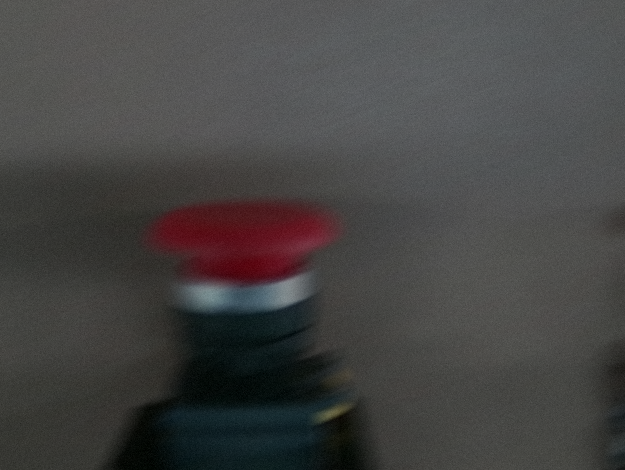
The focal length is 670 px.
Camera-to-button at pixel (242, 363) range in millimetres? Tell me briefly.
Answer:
138 mm, roughly.
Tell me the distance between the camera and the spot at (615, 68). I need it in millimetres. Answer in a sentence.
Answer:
The spot at (615, 68) sits about 173 mm away.
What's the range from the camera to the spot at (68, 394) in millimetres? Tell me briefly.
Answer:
Estimated at 173 mm.
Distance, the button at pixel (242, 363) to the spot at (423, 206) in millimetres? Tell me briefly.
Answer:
Around 65 mm.
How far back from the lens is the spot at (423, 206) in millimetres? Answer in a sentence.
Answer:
Its depth is about 174 mm.
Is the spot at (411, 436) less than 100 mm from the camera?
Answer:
no
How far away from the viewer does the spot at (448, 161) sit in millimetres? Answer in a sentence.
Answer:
It's roughly 173 mm from the lens.
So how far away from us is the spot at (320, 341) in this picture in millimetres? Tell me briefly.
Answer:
177 mm from the camera.
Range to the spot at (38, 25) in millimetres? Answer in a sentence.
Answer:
The depth is 160 mm.
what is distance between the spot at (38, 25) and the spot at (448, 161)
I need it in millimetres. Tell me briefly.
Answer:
Roughly 108 mm in a straight line.
